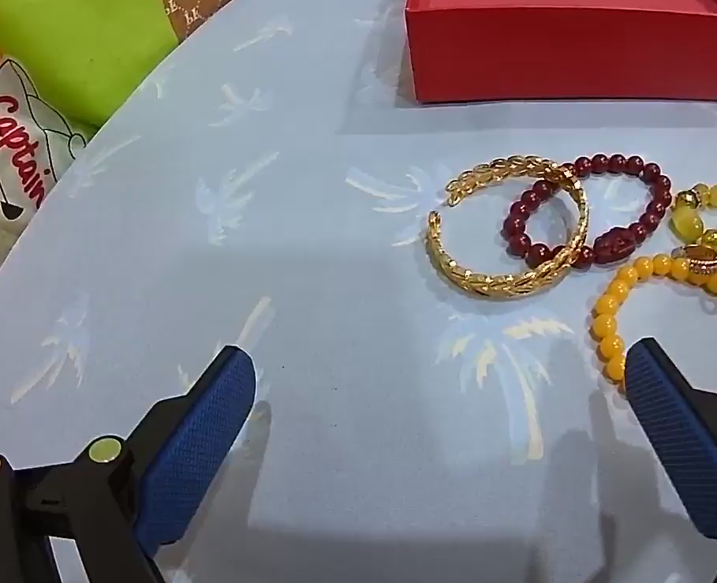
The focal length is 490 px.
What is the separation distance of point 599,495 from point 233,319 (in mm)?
128

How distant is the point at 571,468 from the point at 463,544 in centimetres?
3.5

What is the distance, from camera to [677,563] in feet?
0.30

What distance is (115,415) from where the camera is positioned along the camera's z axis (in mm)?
153

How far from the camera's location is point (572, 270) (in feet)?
0.50

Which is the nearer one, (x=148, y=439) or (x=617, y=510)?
(x=148, y=439)

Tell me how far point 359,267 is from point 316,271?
1.5cm

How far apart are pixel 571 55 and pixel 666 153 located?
0.06m

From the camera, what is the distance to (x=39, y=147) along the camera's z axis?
0.28 meters

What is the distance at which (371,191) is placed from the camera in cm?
19.1

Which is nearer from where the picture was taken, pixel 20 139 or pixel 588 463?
pixel 588 463

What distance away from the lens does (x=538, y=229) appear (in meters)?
0.17

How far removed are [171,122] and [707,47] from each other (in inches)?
11.32

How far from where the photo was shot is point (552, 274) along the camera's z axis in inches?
5.88

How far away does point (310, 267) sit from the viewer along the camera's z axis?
0.574 feet

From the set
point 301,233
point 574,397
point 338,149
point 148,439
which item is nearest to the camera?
point 148,439

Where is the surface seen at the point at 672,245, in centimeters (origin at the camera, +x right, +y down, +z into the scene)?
(11.2, -1.3, 14.8)

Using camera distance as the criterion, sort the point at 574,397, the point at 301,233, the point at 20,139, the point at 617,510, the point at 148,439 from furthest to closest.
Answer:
the point at 20,139 → the point at 301,233 → the point at 574,397 → the point at 617,510 → the point at 148,439

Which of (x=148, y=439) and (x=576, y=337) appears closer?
(x=148, y=439)

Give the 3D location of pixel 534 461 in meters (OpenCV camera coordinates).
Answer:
(0.046, 0.048, 0.121)

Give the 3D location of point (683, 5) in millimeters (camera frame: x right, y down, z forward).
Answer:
(235, -204, 249)

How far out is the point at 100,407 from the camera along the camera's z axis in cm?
15.5

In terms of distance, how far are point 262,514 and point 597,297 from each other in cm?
12.3
